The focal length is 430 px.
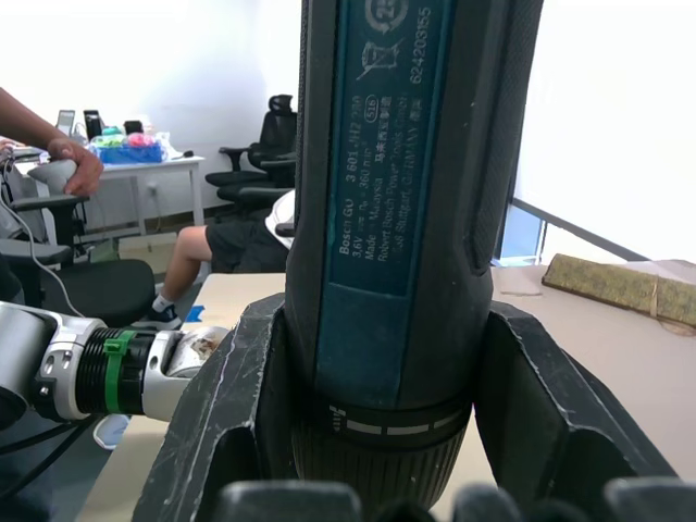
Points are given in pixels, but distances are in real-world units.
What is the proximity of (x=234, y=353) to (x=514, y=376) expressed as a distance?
1.76 inches

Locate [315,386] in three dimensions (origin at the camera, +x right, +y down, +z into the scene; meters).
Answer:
(-0.006, 0.022, 0.074)

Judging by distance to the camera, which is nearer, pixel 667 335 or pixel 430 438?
pixel 430 438

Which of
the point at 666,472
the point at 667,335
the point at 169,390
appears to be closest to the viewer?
the point at 666,472

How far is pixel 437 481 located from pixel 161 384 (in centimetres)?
23.7

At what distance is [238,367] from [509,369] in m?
0.04

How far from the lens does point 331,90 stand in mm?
60

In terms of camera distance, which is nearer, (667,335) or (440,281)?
(440,281)

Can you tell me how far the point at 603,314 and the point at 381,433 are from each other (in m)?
0.57

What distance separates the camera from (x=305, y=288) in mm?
69

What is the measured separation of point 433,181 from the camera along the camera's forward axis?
0.196 feet

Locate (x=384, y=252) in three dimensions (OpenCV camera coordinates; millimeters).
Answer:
(5, -1, 63)

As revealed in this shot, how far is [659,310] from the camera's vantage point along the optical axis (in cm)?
53.7

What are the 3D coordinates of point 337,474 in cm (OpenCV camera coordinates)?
(-0.3, 4.1, 8.0)

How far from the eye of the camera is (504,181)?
0.06 meters

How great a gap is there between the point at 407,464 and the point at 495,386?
0.02 m

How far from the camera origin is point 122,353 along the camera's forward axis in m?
0.29

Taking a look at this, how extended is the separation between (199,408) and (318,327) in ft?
0.07

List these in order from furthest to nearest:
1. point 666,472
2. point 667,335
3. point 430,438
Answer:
1. point 667,335
2. point 430,438
3. point 666,472

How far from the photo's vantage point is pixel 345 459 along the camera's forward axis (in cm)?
7.8

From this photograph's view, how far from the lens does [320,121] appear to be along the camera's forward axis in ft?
0.20

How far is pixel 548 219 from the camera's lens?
127.6 cm

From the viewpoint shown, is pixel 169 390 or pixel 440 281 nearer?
pixel 440 281
